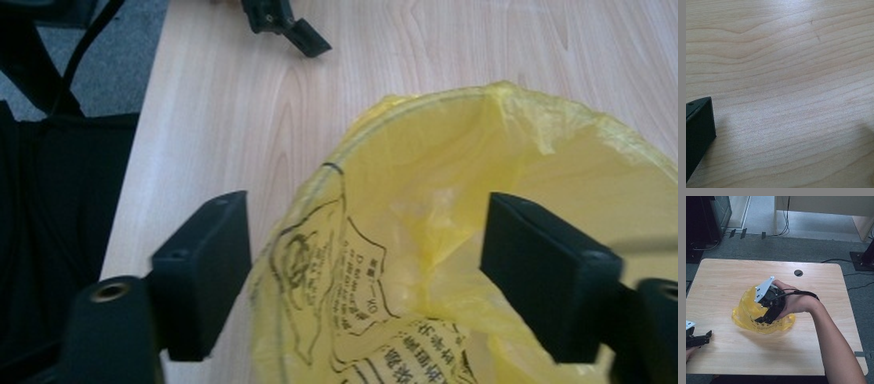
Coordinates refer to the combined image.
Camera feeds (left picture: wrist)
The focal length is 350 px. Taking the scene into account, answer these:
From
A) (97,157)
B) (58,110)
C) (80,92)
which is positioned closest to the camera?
(97,157)

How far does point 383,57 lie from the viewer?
33.6 centimetres

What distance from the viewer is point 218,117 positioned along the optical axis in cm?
30.5

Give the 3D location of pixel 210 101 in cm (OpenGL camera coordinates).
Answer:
(-11.4, 8.2, -30.9)

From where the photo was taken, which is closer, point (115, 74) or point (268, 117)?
point (268, 117)

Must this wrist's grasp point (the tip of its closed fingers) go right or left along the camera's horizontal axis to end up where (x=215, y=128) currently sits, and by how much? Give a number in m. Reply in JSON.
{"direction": "left", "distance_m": 0.115}

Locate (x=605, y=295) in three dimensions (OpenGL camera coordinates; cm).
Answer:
(5.5, -2.1, -7.0)

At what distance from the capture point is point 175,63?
1.051 ft

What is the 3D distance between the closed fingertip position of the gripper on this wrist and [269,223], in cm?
17.7

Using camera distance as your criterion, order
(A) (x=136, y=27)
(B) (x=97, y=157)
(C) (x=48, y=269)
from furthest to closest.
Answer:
(A) (x=136, y=27), (B) (x=97, y=157), (C) (x=48, y=269)

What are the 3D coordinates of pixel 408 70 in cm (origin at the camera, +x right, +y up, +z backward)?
(6.8, 11.7, -33.2)

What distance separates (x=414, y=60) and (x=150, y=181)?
26.3 cm

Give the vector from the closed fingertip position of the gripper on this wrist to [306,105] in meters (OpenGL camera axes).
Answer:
(-0.037, 0.088, -0.201)

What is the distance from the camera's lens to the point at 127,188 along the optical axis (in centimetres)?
27.9

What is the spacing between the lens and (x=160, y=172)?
0.285 metres

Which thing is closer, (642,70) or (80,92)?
(642,70)

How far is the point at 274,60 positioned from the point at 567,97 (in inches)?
11.20

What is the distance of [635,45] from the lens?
14.18 inches

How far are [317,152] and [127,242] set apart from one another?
0.165 m

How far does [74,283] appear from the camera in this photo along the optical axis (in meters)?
0.340

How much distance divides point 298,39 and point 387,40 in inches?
3.75

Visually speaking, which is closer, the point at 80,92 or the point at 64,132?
the point at 64,132

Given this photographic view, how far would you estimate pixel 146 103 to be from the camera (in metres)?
0.306

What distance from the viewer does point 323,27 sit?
34.3 cm

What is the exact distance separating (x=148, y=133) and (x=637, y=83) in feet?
1.538

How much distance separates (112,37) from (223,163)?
3.678 ft

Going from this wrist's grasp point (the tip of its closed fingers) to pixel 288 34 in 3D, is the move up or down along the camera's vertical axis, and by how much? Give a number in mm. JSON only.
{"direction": "up", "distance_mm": 144}
